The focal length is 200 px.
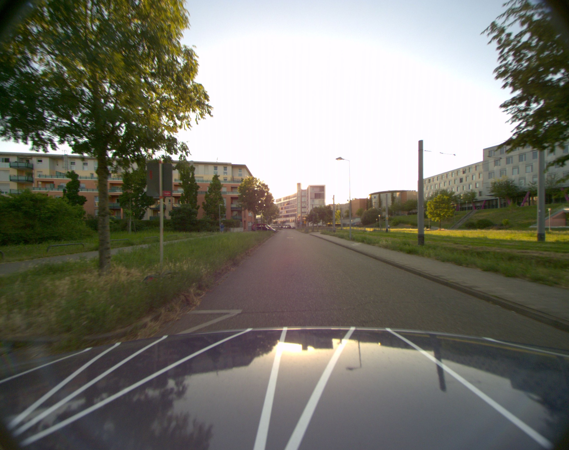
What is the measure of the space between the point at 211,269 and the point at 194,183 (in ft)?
128

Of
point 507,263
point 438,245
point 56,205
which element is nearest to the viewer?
point 507,263

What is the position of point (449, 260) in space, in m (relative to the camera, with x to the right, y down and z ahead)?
(6.07, 1.23, 7.41)

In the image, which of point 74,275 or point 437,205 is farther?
point 437,205

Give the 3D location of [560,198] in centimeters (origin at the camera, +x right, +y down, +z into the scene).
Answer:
(685, -72, 498)

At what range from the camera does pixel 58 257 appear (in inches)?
347

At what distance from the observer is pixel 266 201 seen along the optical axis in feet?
95.1

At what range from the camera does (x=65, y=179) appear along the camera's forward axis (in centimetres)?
4205

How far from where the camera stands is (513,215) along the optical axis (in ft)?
170

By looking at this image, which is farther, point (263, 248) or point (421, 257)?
point (263, 248)

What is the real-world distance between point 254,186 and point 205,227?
11.7 metres

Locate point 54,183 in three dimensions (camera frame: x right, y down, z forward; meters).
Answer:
(-49.44, -9.37, 42.76)

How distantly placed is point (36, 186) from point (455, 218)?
114 meters

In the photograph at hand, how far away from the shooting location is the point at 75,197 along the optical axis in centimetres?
3656

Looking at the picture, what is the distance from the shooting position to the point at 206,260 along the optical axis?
717 centimetres

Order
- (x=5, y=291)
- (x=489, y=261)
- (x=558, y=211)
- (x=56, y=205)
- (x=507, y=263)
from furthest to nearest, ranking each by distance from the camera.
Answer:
1. (x=558, y=211)
2. (x=56, y=205)
3. (x=507, y=263)
4. (x=489, y=261)
5. (x=5, y=291)

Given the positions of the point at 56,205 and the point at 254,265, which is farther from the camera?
the point at 56,205

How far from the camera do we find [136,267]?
23.0ft

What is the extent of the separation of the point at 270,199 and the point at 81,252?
21820mm

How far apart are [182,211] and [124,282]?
29508 millimetres

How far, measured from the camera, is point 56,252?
989 centimetres

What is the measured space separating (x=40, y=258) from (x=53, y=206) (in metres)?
8.78

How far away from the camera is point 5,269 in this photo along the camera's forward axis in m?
6.73
